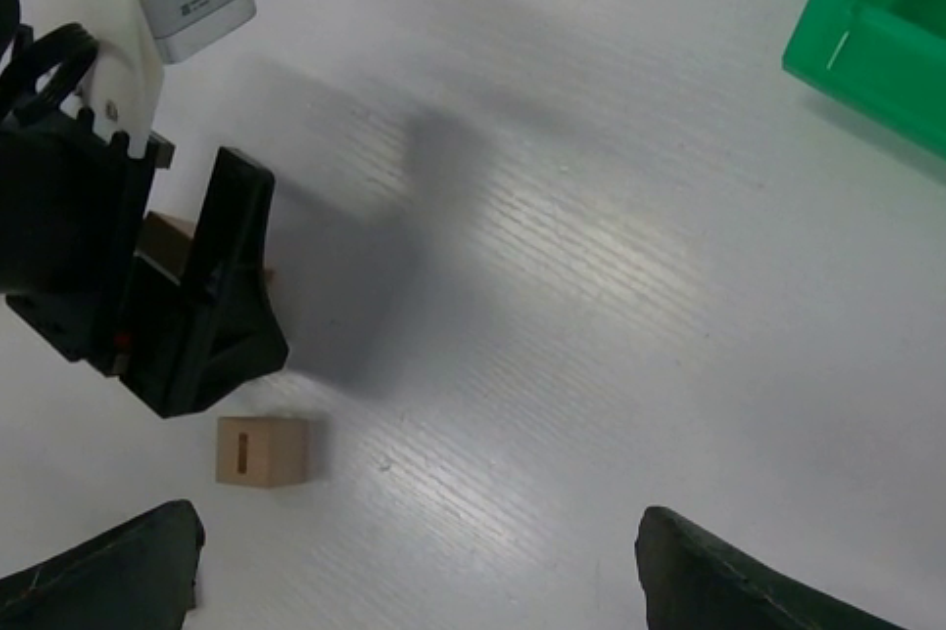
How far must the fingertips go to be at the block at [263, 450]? 20.4 cm
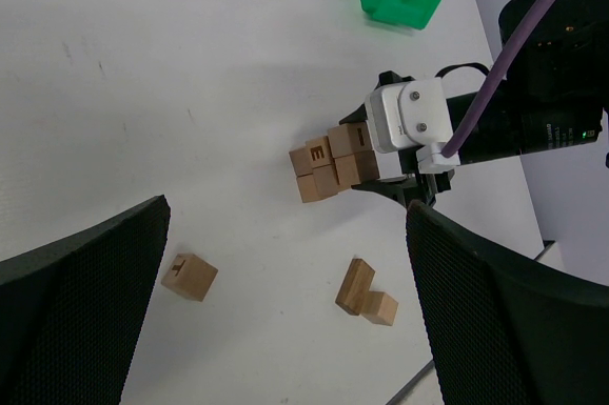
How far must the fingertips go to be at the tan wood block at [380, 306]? 37.7 cm
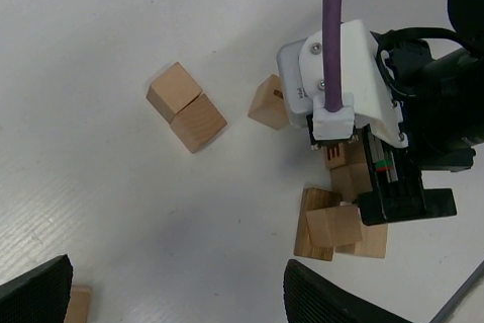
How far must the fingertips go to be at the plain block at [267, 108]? 20.7 cm
